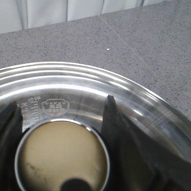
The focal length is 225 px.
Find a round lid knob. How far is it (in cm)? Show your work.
Location: (63, 154)
Edges: (15, 154), (109, 154)
Apparent size = 109 − 15 = 94 px
Physical size ≈ 3.9 cm
Depth = focal length × physical size / apparent size = 225 × 3.9 / 94 = 9.3 cm
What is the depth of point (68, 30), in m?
0.508
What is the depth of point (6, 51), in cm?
44.4
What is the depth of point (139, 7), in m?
0.597
